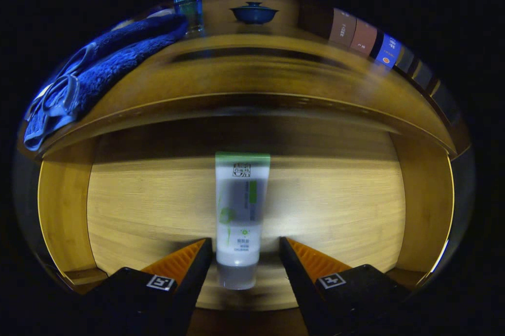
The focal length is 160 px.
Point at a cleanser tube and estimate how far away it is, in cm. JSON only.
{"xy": [243, 168], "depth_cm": 12.5}
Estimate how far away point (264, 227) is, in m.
0.14
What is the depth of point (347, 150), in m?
0.16
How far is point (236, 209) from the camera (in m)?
0.12
